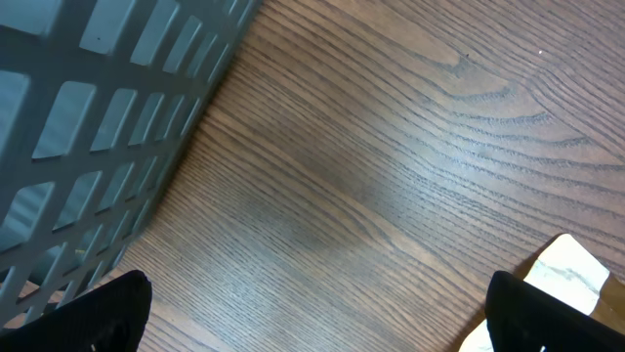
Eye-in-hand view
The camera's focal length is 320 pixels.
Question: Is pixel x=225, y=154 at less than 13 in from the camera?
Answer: yes

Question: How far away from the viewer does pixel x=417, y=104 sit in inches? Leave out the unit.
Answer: 8.7

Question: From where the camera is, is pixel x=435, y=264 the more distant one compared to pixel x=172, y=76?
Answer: yes

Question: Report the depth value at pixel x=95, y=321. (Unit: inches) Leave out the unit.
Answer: 2.8

